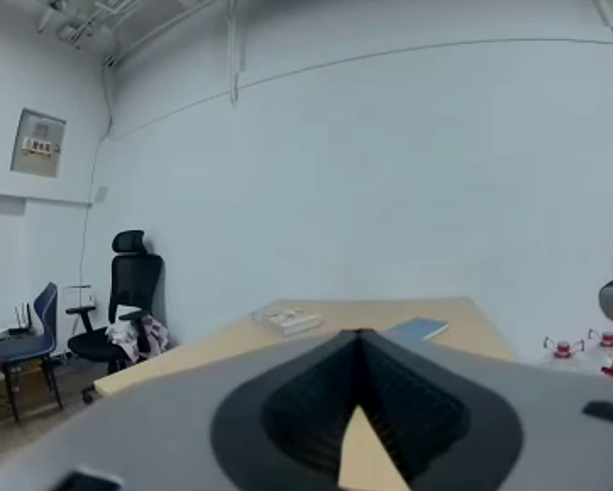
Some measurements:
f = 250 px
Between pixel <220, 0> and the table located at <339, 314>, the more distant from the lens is pixel <220, 0>.
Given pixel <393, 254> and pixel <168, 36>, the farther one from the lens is pixel <168, 36>.
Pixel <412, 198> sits 1.1 m from the camera.
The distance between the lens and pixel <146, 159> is 1.9 m.
